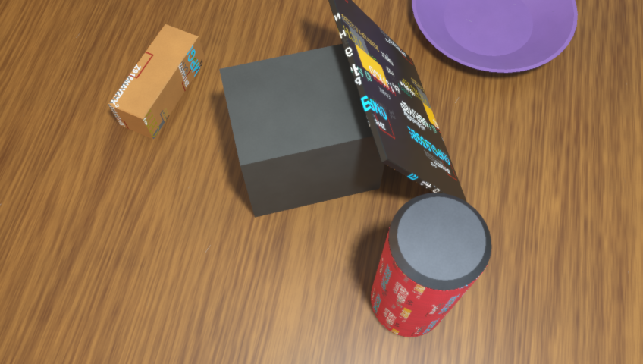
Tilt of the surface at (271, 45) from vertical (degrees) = 90
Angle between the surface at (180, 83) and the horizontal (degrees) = 90
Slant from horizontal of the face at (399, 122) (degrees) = 57
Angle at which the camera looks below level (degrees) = 65
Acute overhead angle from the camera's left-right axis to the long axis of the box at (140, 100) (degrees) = 66
